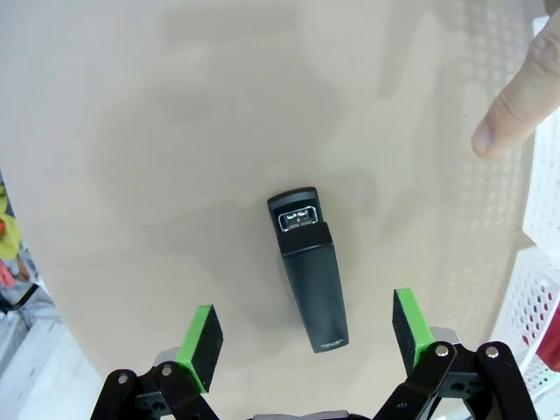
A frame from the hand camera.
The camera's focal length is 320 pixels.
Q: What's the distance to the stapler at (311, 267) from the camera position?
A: 16.0 centimetres
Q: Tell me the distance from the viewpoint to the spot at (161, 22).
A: 15.4 centimetres
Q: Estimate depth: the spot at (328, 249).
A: 15.7 centimetres
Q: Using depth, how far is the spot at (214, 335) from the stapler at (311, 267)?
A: 5.9 centimetres
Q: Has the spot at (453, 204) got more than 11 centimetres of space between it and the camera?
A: yes
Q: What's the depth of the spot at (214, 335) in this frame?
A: 13.2 centimetres
